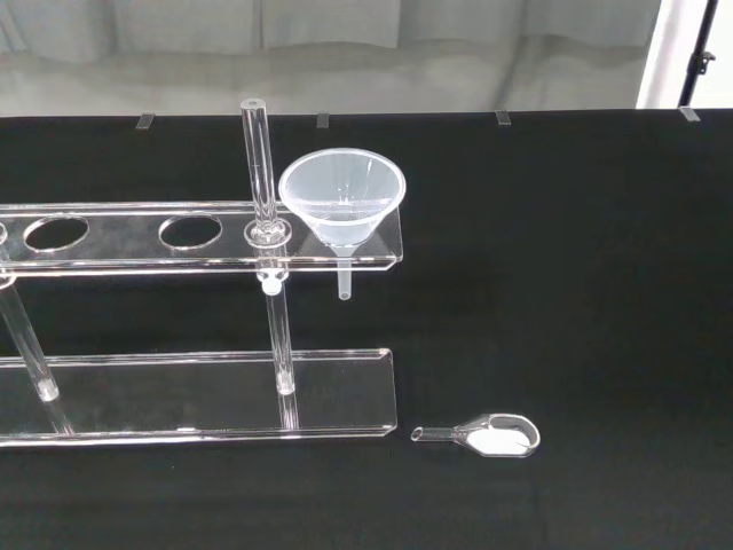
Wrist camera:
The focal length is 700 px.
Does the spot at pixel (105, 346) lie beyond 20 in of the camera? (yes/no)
Yes
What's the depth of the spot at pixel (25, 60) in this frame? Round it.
1.18 m
